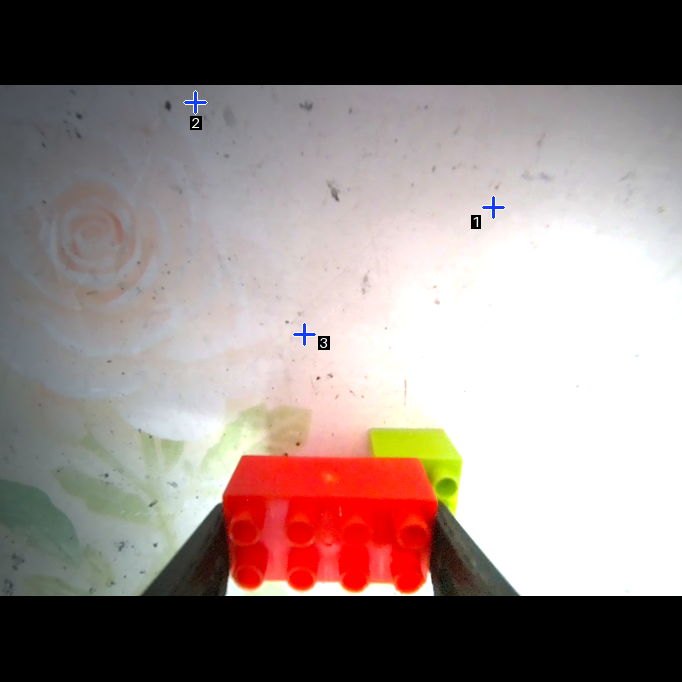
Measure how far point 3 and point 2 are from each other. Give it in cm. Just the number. 7.9
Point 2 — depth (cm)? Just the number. 9.3
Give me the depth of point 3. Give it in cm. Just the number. 11.0
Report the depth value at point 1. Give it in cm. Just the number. 10.1
